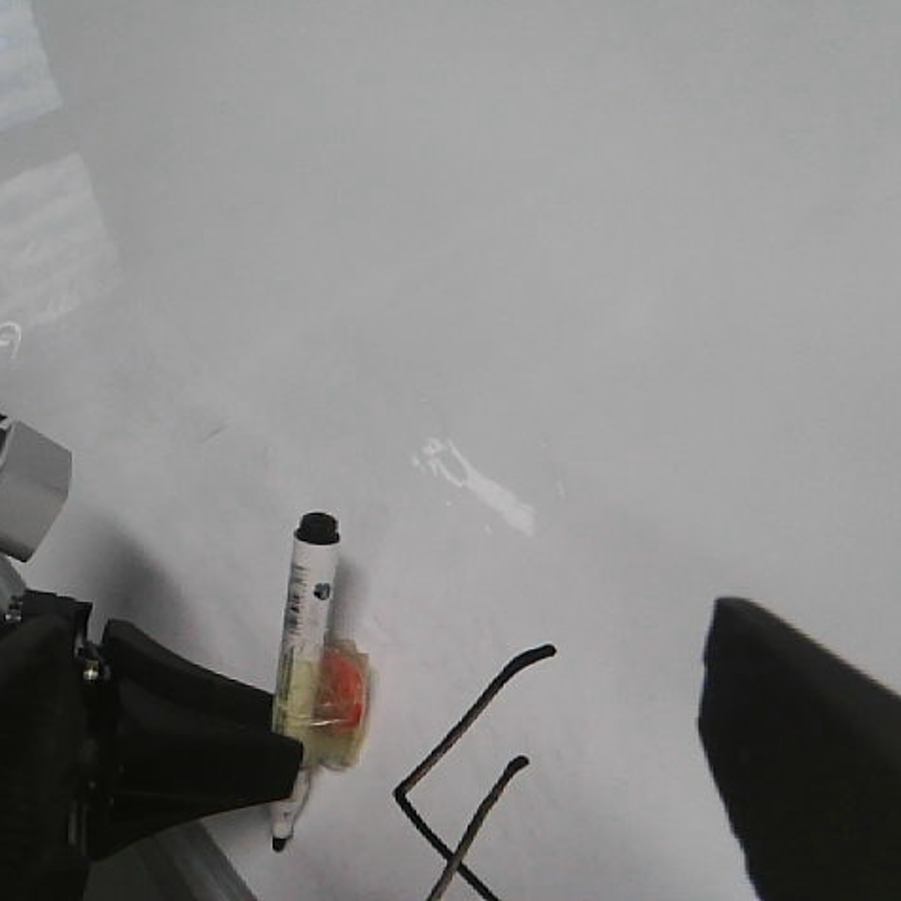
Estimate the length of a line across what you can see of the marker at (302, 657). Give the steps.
True size ≈ 12.5 cm
Opposite edges: (282, 849), (318, 514)
Size in pixels = √((318 - 282)² + (849 - 514)²) = 337 px
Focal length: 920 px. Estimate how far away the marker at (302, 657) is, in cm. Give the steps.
Distance = focal length · true size / size in pixels = 920 · 12.5 / 337 = 34.1 cm
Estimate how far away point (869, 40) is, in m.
0.289
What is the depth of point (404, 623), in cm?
34.3
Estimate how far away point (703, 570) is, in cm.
28.5
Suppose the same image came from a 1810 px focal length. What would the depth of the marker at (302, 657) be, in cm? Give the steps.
Distance = focal length · true size / size in pixels = 1810 · 12.5 / 337 = 67.1 cm
